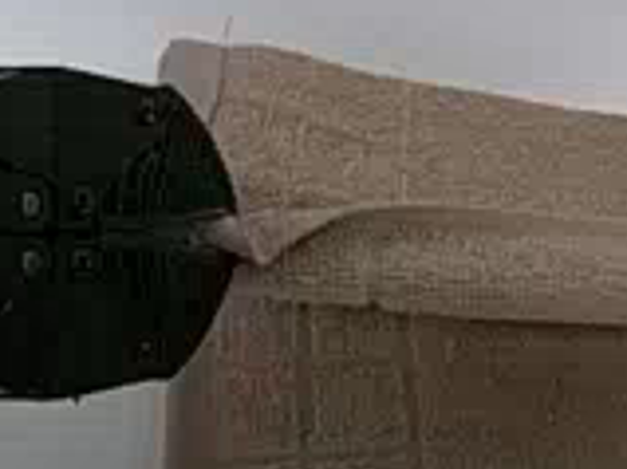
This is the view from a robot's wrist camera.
- depth reading for pixel (412, 380) (millimetres): 264
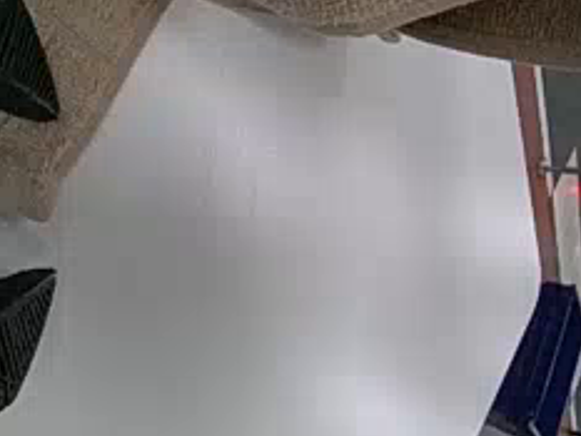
- depth reading for pixel (255, 130) (millimetres): 272
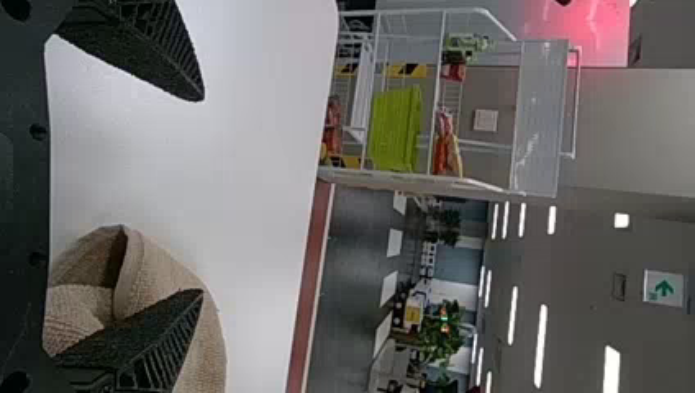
- depth reading for pixel (549, 169) (millimetres): 1539
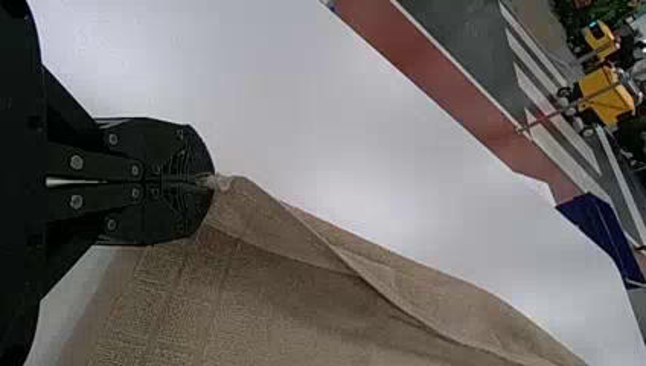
- depth reading for pixel (255, 51) (millimetres): 342
